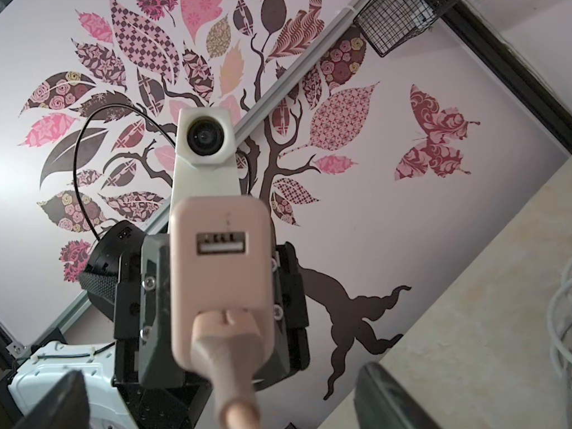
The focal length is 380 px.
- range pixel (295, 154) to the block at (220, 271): 66 cm
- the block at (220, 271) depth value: 9 cm
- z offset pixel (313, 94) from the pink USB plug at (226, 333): 64 cm
